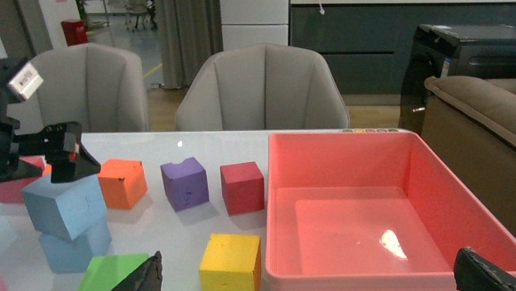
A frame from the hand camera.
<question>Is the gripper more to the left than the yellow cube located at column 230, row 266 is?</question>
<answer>No.</answer>
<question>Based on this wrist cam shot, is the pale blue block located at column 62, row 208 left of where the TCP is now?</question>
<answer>Yes.</answer>
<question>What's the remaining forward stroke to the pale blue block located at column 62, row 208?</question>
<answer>Around 25.4 centimeters forward.</answer>
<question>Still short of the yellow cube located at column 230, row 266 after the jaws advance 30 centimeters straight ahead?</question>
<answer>No.</answer>
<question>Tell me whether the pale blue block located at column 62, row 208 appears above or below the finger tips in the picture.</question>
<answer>In the picture, the pale blue block located at column 62, row 208 is above the finger tips.</answer>
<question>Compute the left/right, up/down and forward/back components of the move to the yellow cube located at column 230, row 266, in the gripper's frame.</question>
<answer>You'd move 4.6 centimeters left, 20.0 centimeters down and 20.8 centimeters forward.</answer>
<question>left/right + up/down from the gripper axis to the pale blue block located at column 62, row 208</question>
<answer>Go 23.9 centimeters left and 15.7 centimeters down.</answer>
